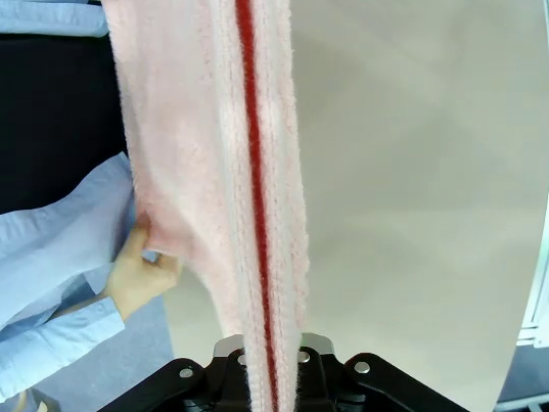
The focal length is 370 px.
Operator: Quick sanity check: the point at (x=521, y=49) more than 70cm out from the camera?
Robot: no
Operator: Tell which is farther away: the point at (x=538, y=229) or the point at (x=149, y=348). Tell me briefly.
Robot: That's the point at (x=149, y=348).
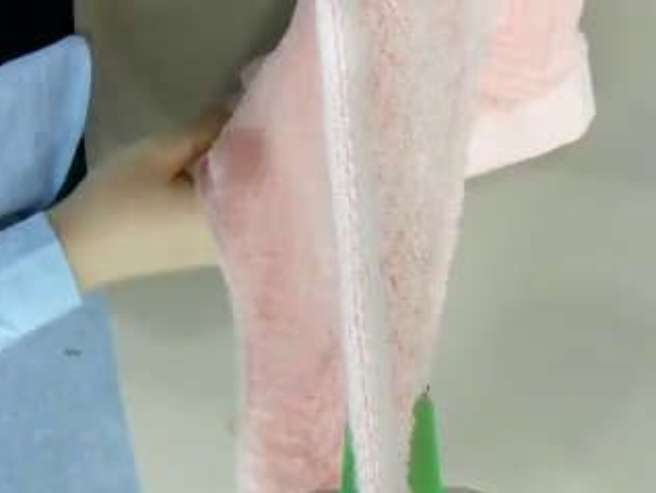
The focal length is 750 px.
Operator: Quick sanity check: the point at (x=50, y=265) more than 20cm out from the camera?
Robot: yes
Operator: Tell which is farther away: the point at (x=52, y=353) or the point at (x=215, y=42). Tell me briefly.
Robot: That's the point at (x=52, y=353).
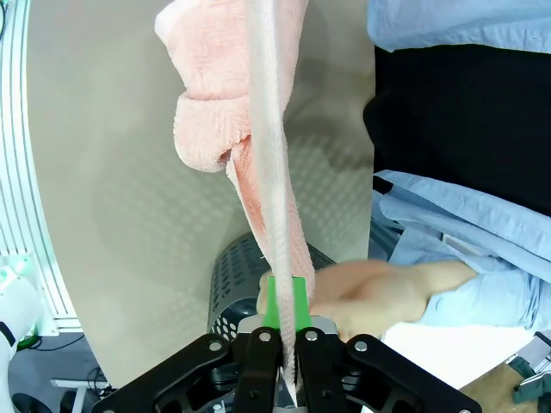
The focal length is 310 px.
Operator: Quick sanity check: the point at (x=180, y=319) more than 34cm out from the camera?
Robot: yes
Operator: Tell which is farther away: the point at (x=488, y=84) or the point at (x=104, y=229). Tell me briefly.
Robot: That's the point at (x=104, y=229).
